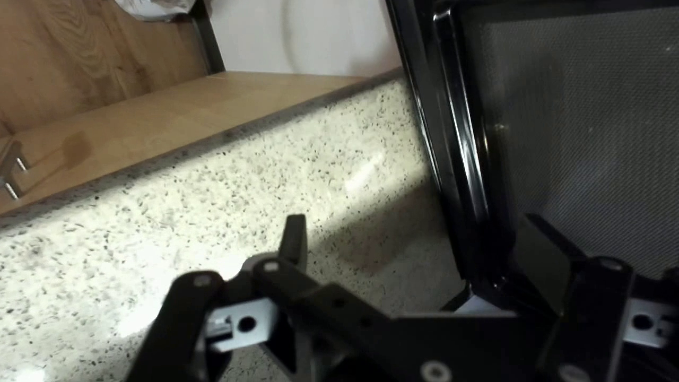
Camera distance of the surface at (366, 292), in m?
0.399 m.
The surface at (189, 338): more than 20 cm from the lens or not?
No.
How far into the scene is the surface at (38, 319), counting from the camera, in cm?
23.6 cm.
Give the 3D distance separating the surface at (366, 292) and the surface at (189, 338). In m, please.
0.327 m.
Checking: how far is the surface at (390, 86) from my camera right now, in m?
0.351 m.
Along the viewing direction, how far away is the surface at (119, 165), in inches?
16.0 in.
